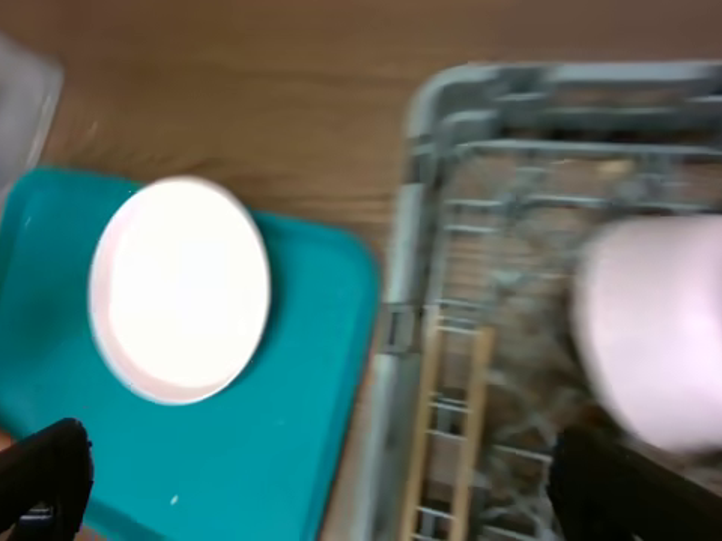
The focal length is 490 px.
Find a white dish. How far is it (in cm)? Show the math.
Pixel: (181, 268)
Endpoints: (179, 178), (179, 403)
Size in the image = 403 - 178 = 225 px
Real size ≈ 19.1 cm
Depth = focal length × real size / size in the image = 490 × 19.1 / 225 = 41.6 cm
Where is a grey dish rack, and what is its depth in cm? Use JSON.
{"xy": [558, 148], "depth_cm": 31.6}
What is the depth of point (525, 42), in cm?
35.3
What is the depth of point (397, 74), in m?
0.385
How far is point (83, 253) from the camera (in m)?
0.477
